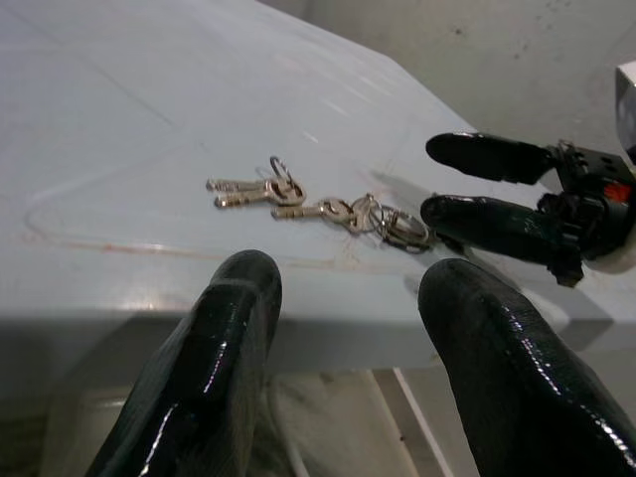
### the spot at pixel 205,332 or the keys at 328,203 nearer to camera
spot at pixel 205,332

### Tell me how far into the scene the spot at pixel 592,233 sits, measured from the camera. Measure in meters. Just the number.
0.21

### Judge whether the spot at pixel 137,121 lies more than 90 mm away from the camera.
yes

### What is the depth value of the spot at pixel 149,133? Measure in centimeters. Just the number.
22

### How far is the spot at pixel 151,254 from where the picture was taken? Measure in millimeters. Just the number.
147

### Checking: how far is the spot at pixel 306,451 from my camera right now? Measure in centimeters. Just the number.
87

